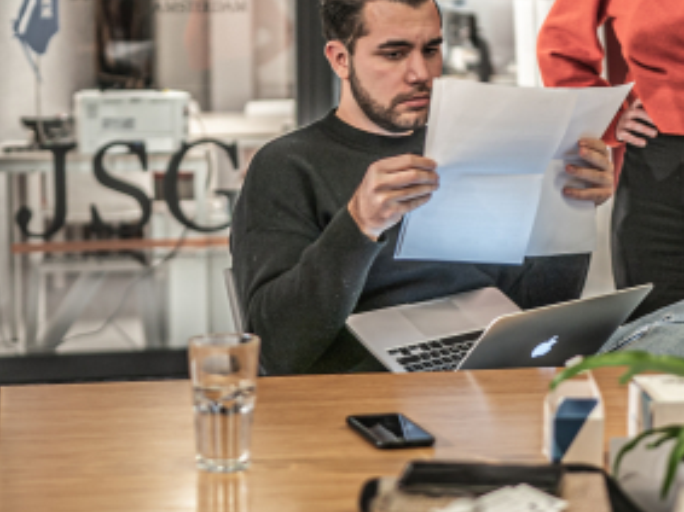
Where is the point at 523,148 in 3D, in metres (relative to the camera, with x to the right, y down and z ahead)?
(0.27, -0.16, 2.08)

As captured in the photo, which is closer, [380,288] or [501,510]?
[501,510]

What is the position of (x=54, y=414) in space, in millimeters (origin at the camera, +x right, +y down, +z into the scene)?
(-342, 188, 1666)

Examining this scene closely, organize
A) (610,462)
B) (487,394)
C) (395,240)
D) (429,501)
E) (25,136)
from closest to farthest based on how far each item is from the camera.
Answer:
(429,501) < (610,462) < (487,394) < (395,240) < (25,136)

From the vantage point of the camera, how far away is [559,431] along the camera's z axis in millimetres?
1453

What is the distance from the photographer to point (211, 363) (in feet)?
4.71

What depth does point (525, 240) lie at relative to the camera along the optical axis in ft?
7.06

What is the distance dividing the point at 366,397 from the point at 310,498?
388 mm

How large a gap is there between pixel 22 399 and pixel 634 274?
4.88 feet

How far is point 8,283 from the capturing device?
15.2 feet

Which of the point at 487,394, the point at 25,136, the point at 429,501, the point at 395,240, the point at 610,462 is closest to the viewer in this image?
the point at 429,501

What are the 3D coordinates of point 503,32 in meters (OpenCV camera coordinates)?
(0.55, -0.76, 4.77)

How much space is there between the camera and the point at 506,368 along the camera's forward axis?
1942 mm

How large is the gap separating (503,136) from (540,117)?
6 centimetres

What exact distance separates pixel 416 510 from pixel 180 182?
383 centimetres

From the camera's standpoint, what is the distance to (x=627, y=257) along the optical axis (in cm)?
288

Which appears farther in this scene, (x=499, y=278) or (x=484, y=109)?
(x=499, y=278)

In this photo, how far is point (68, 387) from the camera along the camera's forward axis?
1.82m

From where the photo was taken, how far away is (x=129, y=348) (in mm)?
4730

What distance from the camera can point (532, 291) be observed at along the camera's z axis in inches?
94.3

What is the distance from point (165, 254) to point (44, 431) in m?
3.21

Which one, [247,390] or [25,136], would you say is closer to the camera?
[247,390]

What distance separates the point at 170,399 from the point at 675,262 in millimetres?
1376
